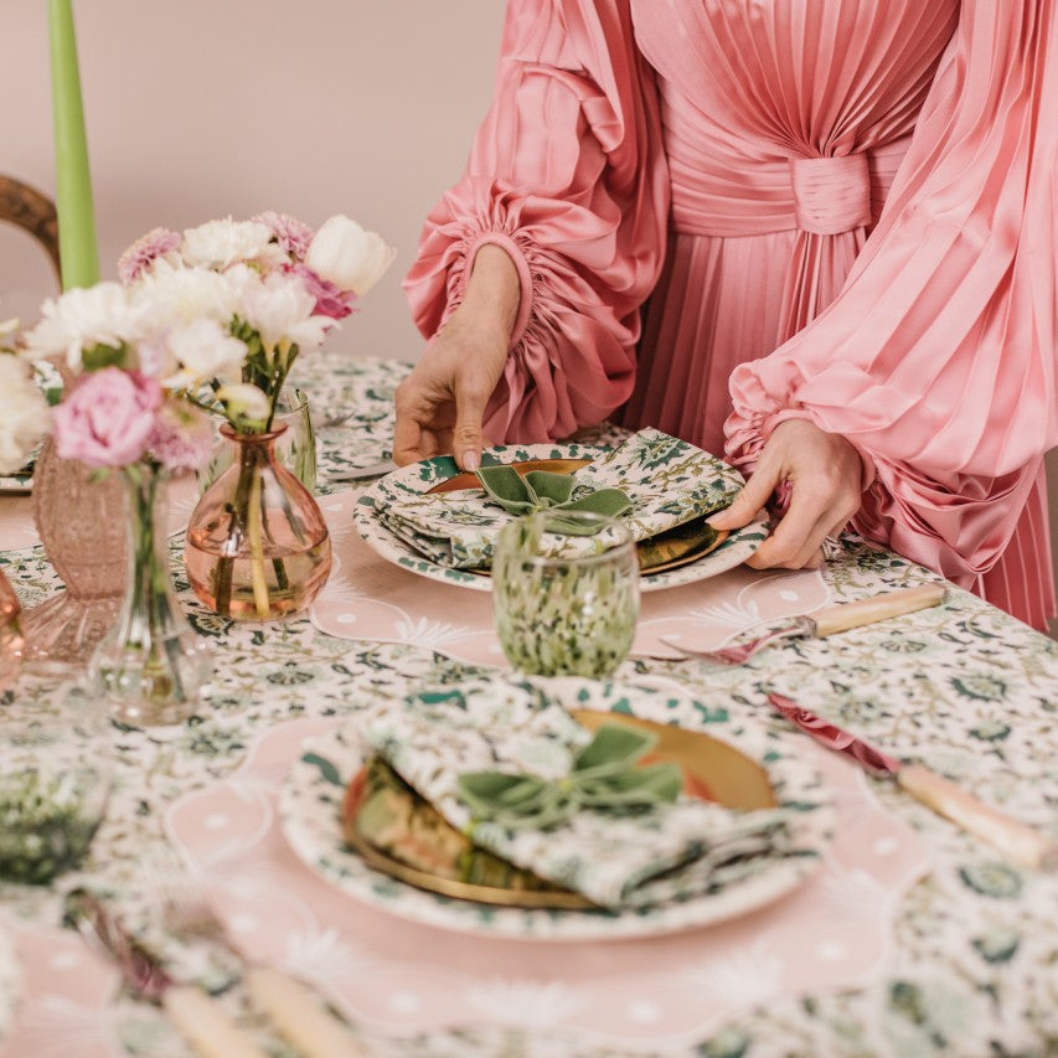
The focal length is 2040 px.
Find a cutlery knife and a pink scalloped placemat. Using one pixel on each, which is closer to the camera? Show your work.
Cutlery knife: at (827, 622), depth ≈ 128.7 cm
Pink scalloped placemat: at (543, 974), depth ≈ 93.4 cm
Depths: 93.4 < 128.7
Closer to the camera: pink scalloped placemat
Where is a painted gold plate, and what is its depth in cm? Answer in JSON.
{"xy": [674, 747], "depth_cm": 108.7}
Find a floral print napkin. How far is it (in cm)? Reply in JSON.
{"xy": [588, 835], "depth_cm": 96.6}
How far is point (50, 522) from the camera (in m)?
1.253
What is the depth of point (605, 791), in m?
0.994
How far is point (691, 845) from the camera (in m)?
0.957
